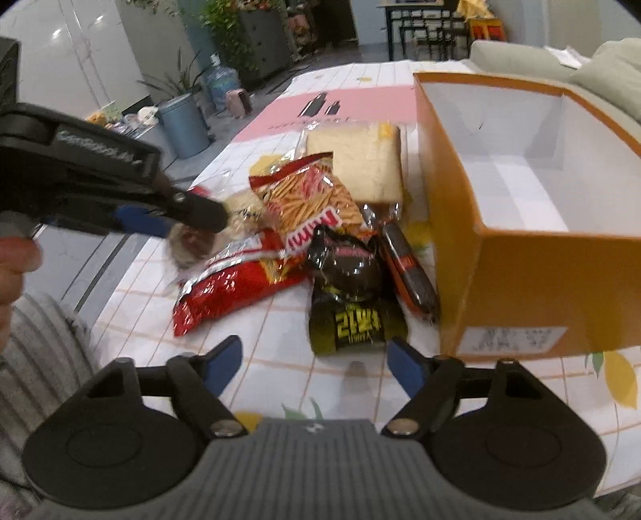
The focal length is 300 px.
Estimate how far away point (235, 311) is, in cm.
25.7
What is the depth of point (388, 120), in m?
0.48
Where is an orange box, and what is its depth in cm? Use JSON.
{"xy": [533, 179], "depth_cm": 29.4}
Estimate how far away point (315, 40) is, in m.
3.91
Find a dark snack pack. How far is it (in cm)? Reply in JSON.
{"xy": [355, 311], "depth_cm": 21.2}
